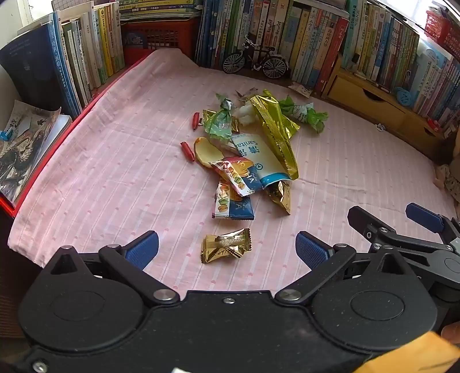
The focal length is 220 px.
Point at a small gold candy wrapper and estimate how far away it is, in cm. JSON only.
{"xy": [226, 248], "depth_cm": 26.3}
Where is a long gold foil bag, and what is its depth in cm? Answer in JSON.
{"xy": [275, 134], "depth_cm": 28.9}
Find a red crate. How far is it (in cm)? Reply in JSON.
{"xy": [161, 37], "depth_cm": 45.9}
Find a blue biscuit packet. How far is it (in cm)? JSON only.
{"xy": [234, 203], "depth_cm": 29.4}
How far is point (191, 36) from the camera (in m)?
0.453
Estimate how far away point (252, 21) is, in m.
0.419
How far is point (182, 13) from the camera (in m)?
0.385
